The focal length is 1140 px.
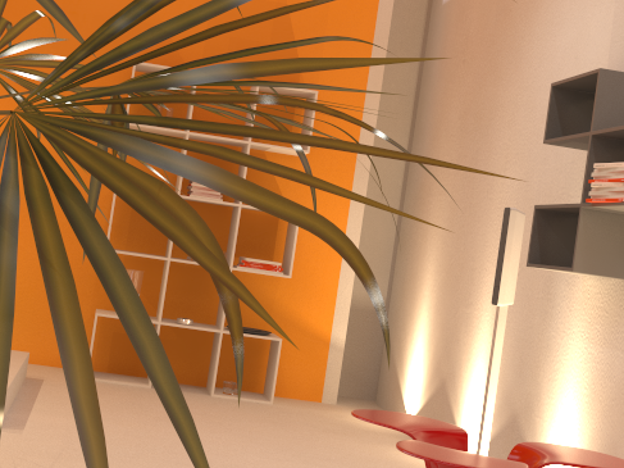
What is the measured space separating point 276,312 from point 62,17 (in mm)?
5602

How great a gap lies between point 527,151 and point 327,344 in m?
2.39

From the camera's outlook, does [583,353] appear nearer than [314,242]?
Yes

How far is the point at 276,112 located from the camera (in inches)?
298

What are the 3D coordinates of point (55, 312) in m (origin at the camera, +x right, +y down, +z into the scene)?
(-0.25, 0.08, 1.08)

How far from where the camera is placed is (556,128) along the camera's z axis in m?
4.90

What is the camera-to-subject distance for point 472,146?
6.69 metres

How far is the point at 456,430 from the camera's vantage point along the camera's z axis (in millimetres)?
4033

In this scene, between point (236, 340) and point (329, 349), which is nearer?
point (236, 340)

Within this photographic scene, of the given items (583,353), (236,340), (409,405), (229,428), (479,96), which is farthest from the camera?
(409,405)

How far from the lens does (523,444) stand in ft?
13.0

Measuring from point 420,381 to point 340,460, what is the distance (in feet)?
5.07

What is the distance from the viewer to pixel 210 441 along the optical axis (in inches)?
219

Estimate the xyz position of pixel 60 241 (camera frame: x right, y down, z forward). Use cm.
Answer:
(-26, 1, 117)

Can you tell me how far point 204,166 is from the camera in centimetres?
126

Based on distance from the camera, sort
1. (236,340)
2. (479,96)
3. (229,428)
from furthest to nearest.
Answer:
(479,96), (229,428), (236,340)

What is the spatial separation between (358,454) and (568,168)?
5.91 ft

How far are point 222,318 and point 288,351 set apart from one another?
2.20 feet

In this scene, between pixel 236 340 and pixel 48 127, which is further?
pixel 48 127

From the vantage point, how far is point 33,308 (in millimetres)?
7299

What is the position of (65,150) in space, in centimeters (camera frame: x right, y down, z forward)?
(-28, -10, 128)

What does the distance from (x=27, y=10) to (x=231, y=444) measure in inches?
131

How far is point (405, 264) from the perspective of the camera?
7.77 meters
